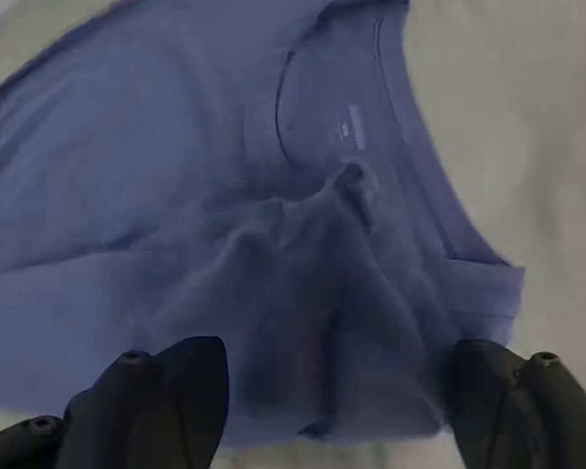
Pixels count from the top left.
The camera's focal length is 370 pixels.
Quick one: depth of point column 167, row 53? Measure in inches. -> about 11.4 in
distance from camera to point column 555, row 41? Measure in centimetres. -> about 15.0 cm
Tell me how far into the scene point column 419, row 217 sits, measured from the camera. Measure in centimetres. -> about 16.3 cm
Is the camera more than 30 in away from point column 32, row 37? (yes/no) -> no
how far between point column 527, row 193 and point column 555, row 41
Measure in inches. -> about 4.1 in
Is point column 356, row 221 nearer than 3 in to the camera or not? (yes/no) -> no
